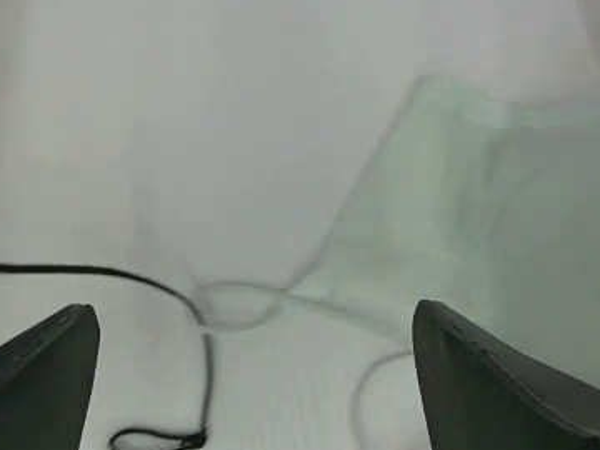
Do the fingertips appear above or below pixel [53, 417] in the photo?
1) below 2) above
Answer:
2) above
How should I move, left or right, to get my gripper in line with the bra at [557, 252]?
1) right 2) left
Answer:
1) right
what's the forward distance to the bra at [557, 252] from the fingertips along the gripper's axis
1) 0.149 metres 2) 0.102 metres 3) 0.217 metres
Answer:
1) 0.149 metres
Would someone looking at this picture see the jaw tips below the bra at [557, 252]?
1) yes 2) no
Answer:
1) yes
